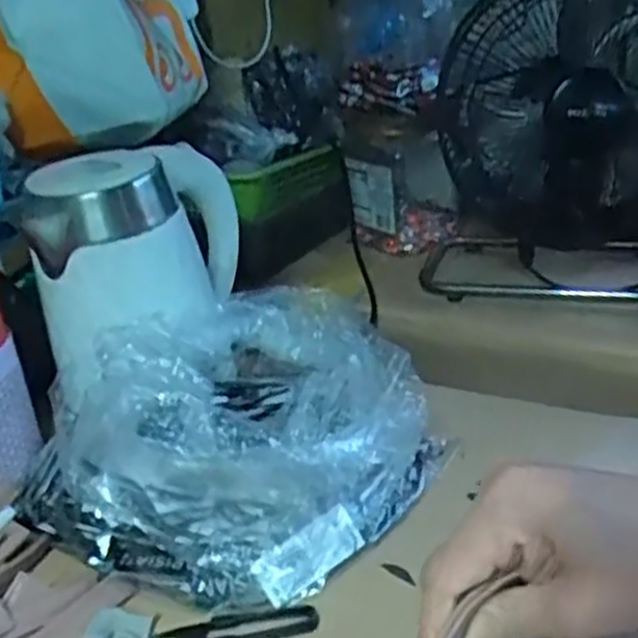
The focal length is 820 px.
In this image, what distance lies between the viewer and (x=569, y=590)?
0.287 m

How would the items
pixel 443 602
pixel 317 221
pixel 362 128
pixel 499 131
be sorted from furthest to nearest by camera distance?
pixel 317 221, pixel 362 128, pixel 499 131, pixel 443 602

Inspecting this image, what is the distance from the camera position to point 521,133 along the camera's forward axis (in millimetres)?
830

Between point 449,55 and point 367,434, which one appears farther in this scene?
point 449,55

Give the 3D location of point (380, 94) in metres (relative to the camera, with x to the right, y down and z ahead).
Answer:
(0.073, -0.262, 0.968)

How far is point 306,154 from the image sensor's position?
103.7 cm

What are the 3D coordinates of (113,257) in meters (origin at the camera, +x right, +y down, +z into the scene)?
(-0.155, -0.046, 0.634)

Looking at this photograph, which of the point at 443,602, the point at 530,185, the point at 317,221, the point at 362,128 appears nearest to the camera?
the point at 443,602

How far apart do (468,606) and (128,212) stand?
0.462 meters

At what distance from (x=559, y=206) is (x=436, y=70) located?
0.208 meters

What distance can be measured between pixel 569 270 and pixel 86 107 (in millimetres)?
532

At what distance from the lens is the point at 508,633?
0.295 meters

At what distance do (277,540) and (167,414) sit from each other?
108mm

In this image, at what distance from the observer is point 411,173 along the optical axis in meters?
1.057

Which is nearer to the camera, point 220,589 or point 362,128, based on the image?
point 220,589

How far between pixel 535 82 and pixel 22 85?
487 mm

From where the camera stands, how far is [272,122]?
3.441 ft

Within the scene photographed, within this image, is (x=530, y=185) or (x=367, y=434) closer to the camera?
(x=367, y=434)

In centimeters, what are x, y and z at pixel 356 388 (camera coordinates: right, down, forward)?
(2.8, 5.0, 59.2)

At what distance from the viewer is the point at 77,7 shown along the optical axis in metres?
0.728

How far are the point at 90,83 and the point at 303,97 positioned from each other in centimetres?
36.1

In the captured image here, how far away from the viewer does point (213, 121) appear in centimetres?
104.4

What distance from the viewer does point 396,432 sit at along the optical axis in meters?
0.546
